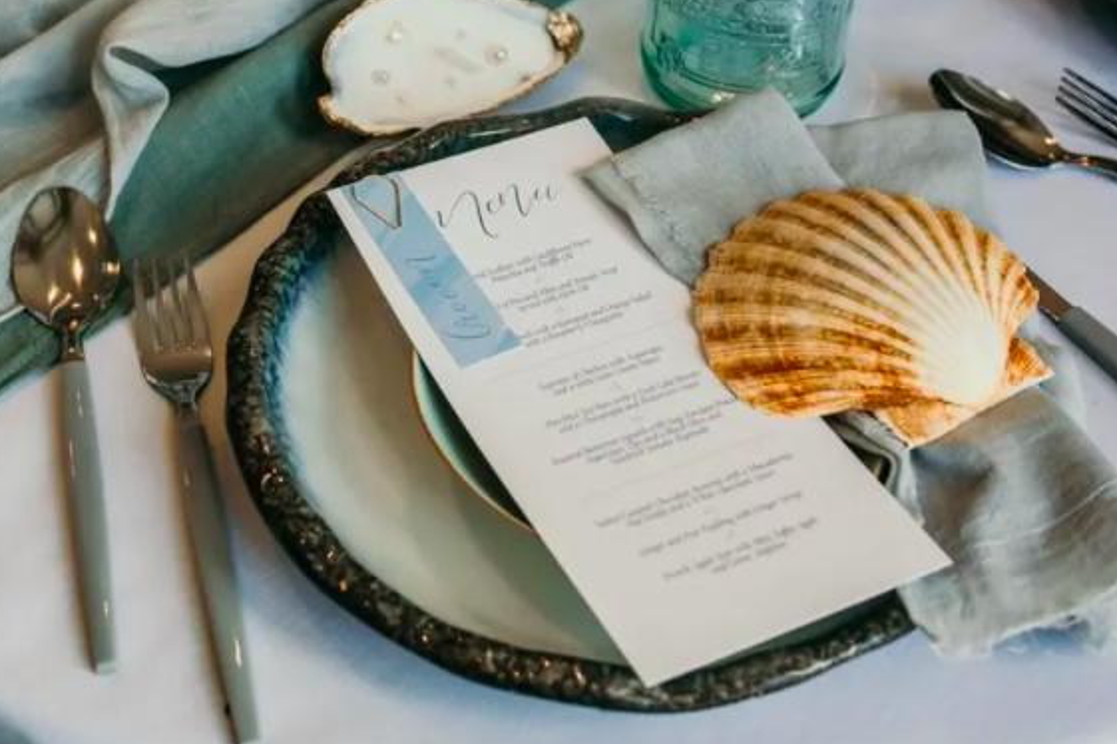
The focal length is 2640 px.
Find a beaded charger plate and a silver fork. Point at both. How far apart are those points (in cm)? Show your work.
Beaded charger plate: pixel (405, 490), depth ≈ 94.4 cm
Silver fork: pixel (200, 486), depth ≈ 94.3 cm
Gap across the image ≈ 7.3 cm
Depth gap = 94.4 − 94.3 = 0.1 cm
Total distance = √(gap across the image² + depth gap²) = √(7.3² + 0.1²) = 7.3 cm
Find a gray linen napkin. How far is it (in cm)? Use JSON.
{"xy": [978, 470], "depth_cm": 92.0}
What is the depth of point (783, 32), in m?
1.100
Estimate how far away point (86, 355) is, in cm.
101.0
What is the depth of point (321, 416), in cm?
96.6
